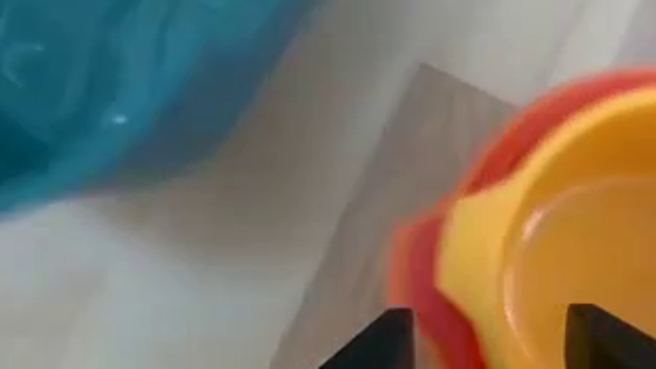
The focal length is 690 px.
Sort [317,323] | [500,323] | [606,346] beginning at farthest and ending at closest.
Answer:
1. [317,323]
2. [500,323]
3. [606,346]

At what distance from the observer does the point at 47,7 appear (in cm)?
18.0

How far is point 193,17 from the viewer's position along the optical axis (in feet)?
0.584

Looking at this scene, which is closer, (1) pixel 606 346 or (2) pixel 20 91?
(1) pixel 606 346

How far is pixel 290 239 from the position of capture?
0.173 meters

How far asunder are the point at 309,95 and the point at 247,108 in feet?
0.051

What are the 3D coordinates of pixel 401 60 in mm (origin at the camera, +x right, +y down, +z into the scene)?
(20, -32, 180)

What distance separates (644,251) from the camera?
0.451 feet

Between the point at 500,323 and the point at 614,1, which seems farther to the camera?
the point at 614,1

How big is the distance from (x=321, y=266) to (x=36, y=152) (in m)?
0.071

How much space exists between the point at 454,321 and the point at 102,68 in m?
0.111

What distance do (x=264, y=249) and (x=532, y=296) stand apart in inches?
2.67

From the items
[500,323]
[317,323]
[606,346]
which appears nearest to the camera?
[606,346]

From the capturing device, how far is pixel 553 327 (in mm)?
137

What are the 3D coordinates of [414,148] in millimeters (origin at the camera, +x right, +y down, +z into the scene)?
(23, -9, 176)

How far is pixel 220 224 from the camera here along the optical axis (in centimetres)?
17.4

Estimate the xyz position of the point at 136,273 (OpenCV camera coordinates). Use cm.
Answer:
(-4.6, 2.2, 17.3)

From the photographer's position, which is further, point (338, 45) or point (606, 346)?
point (338, 45)

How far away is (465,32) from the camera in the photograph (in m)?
0.181

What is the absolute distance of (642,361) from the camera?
0.077 metres

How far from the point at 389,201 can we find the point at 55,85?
0.281 feet

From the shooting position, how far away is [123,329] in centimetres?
17.1

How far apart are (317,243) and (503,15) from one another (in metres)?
0.079
